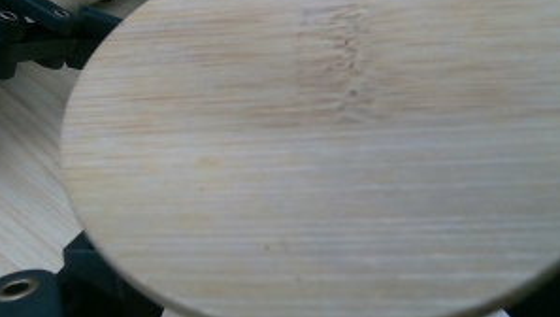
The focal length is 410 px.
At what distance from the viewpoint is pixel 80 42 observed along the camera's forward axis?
151 millimetres

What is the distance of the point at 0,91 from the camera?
20.3 cm

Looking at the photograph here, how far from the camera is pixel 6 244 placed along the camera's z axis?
0.483 feet

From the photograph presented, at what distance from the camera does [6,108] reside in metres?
0.194

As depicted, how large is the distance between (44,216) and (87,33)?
0.227 feet

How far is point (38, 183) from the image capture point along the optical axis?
6.39 inches

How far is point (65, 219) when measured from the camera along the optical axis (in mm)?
150

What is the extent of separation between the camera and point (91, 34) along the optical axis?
6.04 inches

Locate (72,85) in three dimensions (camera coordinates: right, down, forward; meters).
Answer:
(-0.099, -0.035, 0.198)

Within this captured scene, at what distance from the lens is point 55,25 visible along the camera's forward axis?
14.2 centimetres

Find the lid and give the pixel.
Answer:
(345, 131)

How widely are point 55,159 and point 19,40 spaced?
56mm

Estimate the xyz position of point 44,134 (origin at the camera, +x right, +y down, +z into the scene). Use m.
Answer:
(-0.101, -0.010, 0.179)
